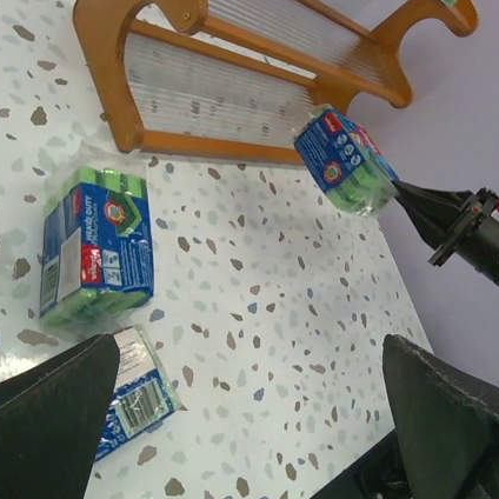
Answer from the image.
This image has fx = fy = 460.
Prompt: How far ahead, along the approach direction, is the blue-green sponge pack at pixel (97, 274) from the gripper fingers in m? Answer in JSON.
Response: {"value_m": 0.138}

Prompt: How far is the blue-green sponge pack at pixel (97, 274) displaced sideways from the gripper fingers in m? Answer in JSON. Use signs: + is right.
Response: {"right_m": -0.119}

